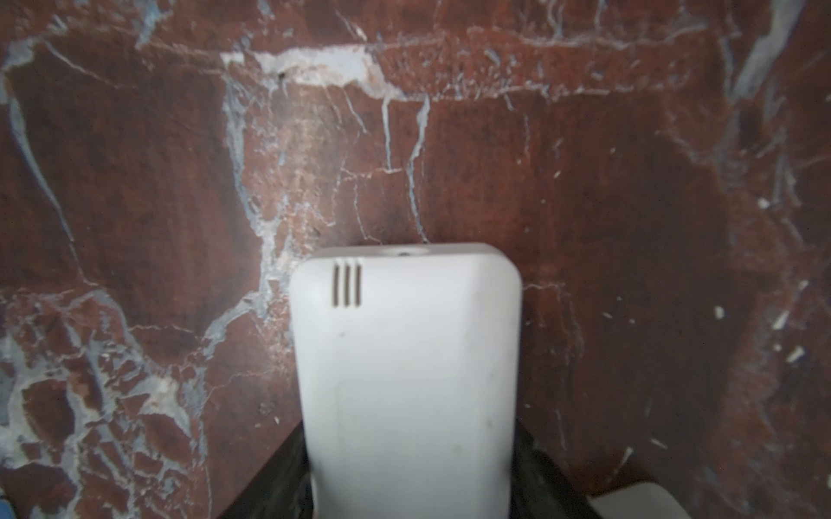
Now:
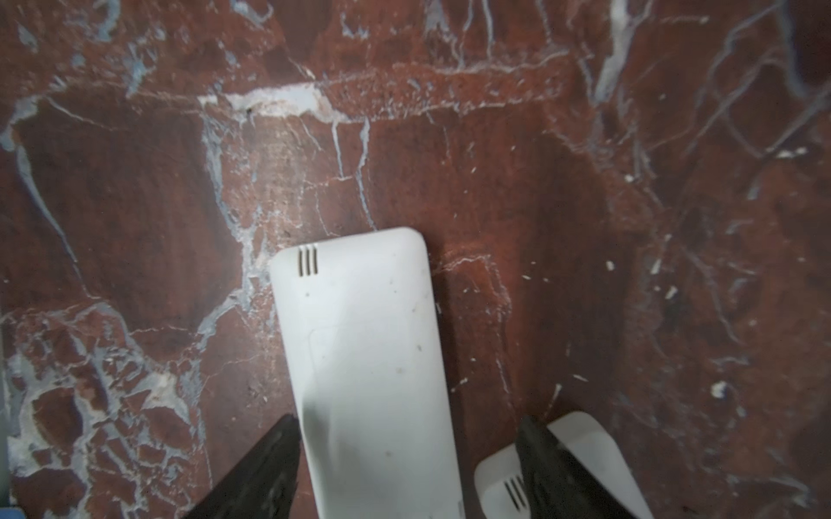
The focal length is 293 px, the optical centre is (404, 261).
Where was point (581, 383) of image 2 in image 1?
[659, 450]
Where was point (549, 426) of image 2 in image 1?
[609, 495]
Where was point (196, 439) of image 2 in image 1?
[196, 454]
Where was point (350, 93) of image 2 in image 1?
[409, 62]
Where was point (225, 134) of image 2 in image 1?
[250, 103]
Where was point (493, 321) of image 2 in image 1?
[558, 364]
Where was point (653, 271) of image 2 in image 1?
[776, 326]
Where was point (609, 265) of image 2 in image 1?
[718, 312]
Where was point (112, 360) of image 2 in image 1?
[108, 356]
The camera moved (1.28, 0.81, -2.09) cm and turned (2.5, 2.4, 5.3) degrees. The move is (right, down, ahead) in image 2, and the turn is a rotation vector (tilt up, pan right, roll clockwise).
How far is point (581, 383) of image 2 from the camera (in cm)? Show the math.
In image 1: (659, 450)
Lens distortion: small, but non-square pixels can throw off triangulation
Depth ≈ 11.6 cm
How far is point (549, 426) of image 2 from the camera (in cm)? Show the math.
In image 1: (609, 495)
Lens distortion: small, but non-square pixels can throw off triangulation
Depth ≈ 11.6 cm
